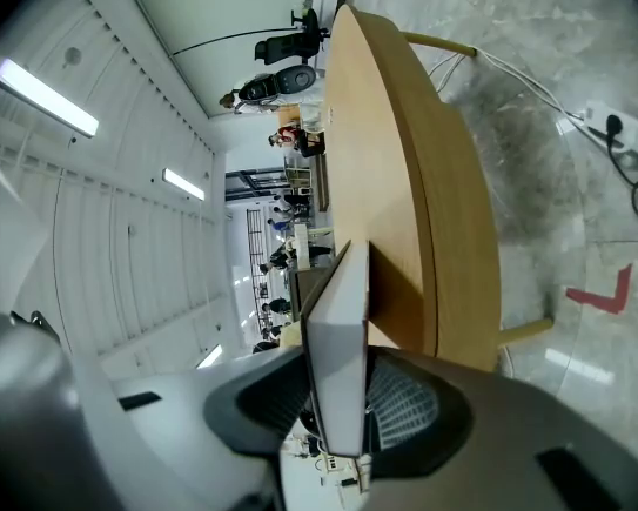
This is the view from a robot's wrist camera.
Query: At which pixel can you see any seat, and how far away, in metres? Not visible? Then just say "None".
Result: [403, 196], 0.16 meters
